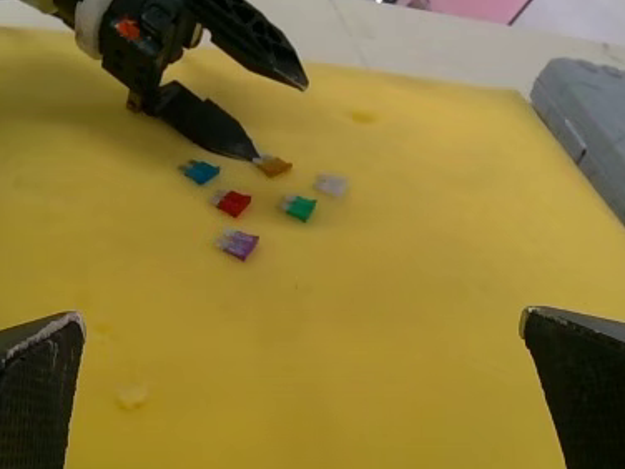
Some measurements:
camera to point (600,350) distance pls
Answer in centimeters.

Point (600,350) sits about 8.5 cm away.

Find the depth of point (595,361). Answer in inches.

I'd say 3.4 in.

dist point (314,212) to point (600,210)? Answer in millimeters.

227 mm

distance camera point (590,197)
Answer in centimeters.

I'd estimate 49.6 cm.

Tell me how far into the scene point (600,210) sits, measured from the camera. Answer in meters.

0.485 m or so.

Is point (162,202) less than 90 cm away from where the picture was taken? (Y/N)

Y.

